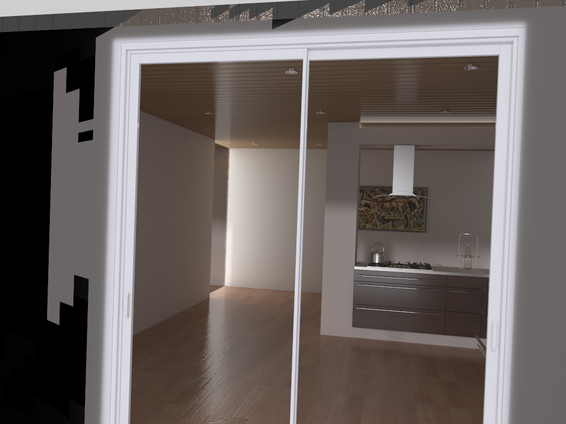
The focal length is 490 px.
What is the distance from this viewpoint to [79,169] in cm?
308

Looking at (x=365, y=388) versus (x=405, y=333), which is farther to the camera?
(x=405, y=333)

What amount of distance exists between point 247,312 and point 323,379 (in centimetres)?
286

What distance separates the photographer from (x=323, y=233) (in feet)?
30.1

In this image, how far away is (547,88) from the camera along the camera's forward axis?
2.50 m

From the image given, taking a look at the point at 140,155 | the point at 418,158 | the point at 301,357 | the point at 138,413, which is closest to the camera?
the point at 138,413

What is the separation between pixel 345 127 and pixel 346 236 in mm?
1368

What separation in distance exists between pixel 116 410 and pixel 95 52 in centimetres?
224

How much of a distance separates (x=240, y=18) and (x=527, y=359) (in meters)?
2.44

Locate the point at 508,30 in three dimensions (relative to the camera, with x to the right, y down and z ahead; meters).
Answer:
(1.17, -0.95, 2.55)

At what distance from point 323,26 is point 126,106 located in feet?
4.23

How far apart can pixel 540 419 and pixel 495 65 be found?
7.76ft

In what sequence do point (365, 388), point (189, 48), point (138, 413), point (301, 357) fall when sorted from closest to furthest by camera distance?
point (189, 48), point (138, 413), point (365, 388), point (301, 357)

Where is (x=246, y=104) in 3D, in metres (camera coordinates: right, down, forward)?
(-0.39, -1.16, 5.27)

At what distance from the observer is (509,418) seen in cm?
256

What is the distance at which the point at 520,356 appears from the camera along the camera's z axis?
2.54 metres

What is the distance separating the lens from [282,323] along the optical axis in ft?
22.2

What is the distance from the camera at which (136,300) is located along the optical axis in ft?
19.5

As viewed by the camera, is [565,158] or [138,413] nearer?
[565,158]

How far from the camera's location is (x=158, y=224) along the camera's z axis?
642 cm

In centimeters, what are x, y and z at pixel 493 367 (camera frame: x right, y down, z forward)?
(113, 83, 262)

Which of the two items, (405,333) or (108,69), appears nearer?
(108,69)

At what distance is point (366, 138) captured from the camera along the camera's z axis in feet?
20.0
